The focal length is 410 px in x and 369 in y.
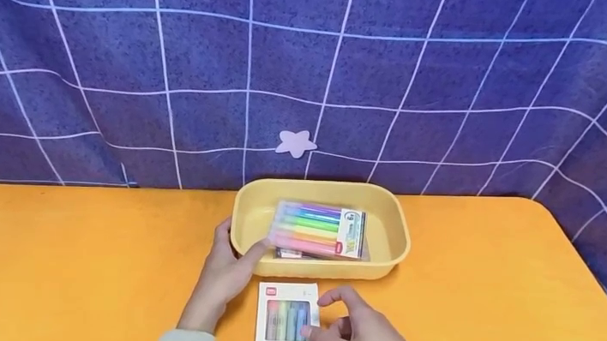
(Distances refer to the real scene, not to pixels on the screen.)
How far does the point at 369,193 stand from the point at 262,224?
173mm

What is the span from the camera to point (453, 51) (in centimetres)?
51.4

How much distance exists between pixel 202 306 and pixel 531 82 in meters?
0.542

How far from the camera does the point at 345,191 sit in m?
0.638

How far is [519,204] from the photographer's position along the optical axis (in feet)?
2.316

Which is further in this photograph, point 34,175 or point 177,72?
point 34,175

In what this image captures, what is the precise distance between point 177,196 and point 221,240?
181mm

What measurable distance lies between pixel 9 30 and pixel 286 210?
0.429 metres

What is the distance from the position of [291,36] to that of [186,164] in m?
0.276

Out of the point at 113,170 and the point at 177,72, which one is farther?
the point at 113,170

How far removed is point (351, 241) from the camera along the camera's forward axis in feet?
1.877

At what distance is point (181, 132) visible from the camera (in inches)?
22.28

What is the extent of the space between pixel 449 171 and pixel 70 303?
1.927 feet

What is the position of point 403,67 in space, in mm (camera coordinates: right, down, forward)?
(123, -141, 512)

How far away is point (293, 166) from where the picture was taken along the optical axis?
665 mm

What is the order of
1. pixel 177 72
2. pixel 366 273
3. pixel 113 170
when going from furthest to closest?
pixel 113 170 → pixel 366 273 → pixel 177 72

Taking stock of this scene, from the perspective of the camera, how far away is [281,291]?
0.530 m

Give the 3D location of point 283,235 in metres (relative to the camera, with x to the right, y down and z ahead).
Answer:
(-0.028, 0.103, 0.576)

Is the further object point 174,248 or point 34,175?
point 34,175

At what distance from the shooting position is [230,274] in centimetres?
46.2

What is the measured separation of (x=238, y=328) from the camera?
1.611ft

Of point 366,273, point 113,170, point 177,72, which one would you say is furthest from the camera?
point 113,170

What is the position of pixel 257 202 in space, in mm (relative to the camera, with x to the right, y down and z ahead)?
(-71, 55, 620)
